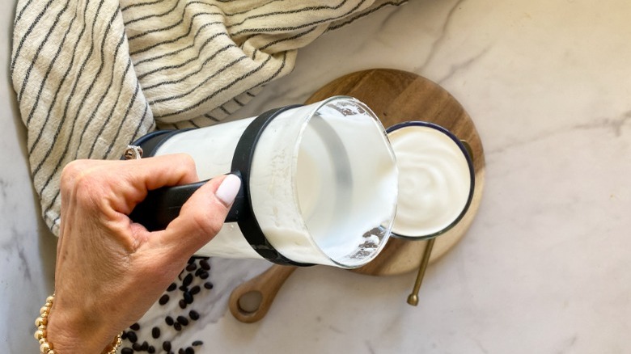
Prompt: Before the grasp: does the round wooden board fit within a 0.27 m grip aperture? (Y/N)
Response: Y

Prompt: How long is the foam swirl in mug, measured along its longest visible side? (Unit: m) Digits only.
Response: 0.081

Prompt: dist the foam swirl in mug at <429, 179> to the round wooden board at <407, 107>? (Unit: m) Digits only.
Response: 0.064

